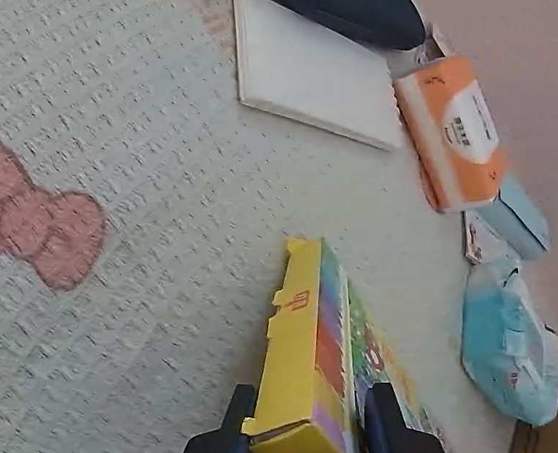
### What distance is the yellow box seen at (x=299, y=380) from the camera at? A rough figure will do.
102 mm

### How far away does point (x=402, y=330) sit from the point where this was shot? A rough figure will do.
262 mm

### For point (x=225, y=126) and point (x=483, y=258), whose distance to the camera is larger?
point (x=483, y=258)

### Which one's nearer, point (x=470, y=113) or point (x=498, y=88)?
point (x=470, y=113)

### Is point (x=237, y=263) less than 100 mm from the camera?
no

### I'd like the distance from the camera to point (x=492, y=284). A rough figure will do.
325 mm

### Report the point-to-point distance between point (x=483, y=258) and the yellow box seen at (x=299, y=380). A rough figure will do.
319 mm

